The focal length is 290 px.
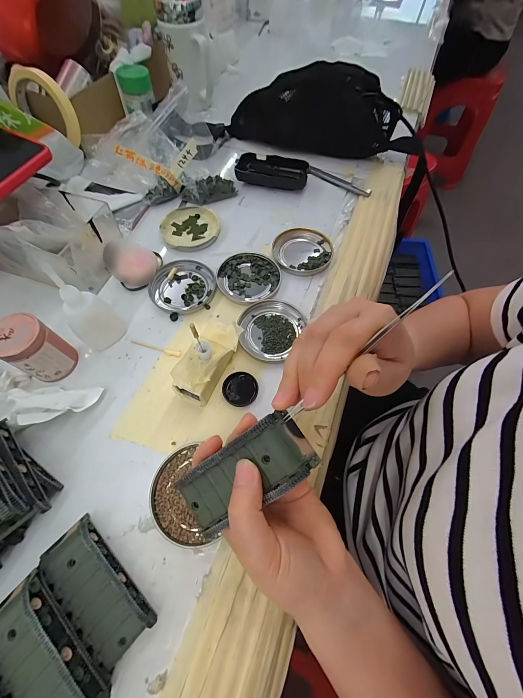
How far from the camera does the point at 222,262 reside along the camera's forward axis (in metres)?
0.375

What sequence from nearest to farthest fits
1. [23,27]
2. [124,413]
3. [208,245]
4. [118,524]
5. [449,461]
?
[449,461], [118,524], [124,413], [208,245], [23,27]

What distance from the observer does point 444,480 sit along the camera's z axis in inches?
8.29

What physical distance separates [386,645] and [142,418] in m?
0.259

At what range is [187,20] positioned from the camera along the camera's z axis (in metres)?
0.454

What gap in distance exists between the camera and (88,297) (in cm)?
27.1

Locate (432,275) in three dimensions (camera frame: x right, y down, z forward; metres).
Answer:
(0.653, -0.281, 1.092)

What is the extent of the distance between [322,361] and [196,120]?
1.858 ft

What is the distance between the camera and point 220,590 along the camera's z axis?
0.723 feet

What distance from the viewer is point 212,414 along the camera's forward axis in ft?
0.943

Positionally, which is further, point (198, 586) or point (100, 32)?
point (100, 32)

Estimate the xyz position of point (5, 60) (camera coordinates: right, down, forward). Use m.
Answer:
(-0.412, -0.464, 0.461)

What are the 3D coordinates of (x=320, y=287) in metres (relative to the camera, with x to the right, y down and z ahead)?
(0.074, -0.077, 0.362)

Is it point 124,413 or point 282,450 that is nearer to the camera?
point 282,450

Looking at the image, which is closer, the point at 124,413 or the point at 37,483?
the point at 37,483

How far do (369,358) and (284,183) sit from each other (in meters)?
0.379

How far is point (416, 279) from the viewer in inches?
40.81

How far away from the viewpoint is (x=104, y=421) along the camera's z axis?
0.282m

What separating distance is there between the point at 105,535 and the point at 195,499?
0.342 feet

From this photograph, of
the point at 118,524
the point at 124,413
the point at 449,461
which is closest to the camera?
the point at 449,461

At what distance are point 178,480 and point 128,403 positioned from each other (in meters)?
0.093

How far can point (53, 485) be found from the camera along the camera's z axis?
0.809 feet

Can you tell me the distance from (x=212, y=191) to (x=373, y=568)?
0.516m
